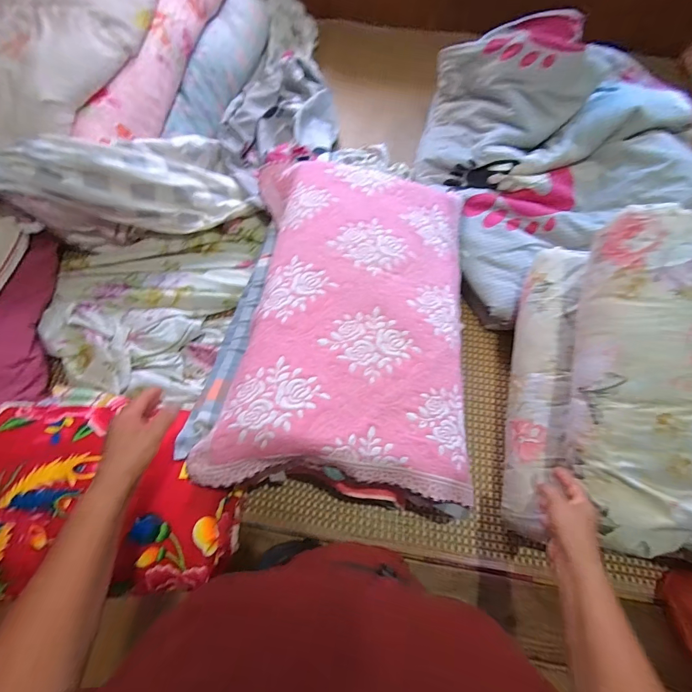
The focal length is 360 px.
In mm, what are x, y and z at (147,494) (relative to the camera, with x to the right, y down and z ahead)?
(-292, 218, 527)

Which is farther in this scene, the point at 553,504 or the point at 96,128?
the point at 96,128

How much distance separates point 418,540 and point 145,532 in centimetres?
43.9

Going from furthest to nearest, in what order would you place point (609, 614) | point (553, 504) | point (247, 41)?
point (247, 41)
point (553, 504)
point (609, 614)

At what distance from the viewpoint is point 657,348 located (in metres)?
0.477

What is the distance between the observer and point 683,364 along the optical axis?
18.33 inches

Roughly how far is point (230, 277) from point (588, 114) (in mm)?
934

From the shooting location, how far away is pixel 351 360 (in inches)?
22.12

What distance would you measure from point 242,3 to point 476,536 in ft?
4.993

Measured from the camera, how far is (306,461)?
1.745ft

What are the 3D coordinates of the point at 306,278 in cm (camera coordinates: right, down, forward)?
(-6.9, -11.7, 61.7)

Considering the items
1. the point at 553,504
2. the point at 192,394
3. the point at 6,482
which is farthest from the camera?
the point at 192,394

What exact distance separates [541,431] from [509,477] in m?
0.095

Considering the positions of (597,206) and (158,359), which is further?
(597,206)

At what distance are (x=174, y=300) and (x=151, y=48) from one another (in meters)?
0.584

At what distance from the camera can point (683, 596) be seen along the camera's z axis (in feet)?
1.836

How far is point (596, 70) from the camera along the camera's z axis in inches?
33.36

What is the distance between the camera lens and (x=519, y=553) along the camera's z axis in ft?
2.057

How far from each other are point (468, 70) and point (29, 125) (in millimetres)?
978

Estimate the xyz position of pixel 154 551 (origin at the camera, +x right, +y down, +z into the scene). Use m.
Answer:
(-0.265, 0.285, 0.496)

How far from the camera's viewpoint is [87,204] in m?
0.767

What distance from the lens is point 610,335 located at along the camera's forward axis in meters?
0.514

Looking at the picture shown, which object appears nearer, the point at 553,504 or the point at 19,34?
the point at 553,504
